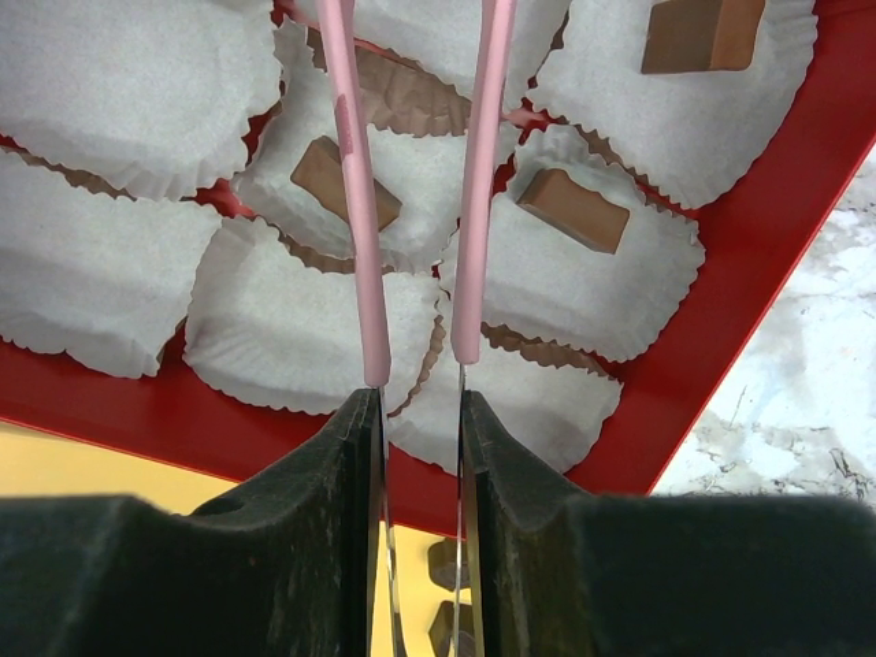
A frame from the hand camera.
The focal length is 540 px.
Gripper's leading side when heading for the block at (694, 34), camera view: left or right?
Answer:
right
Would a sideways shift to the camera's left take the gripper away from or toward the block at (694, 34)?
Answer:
away from
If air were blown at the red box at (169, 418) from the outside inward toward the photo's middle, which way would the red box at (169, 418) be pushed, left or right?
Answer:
right
